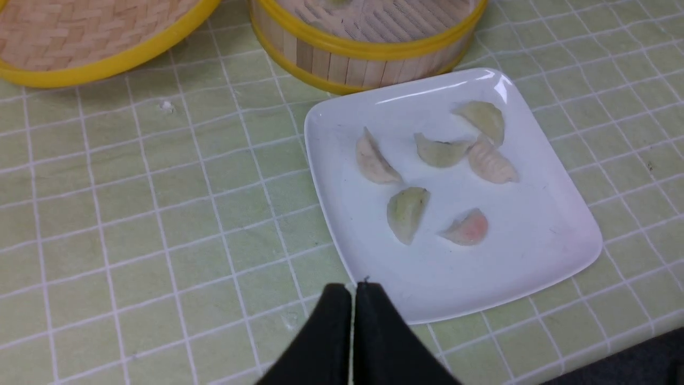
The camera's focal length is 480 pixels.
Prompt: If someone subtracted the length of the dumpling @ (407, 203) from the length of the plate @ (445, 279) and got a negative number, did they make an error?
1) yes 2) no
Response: 1)

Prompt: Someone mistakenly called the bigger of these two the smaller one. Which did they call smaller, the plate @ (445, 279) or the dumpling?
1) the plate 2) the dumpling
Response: 1)

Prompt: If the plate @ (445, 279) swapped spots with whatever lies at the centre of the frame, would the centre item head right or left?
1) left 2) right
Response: 2)

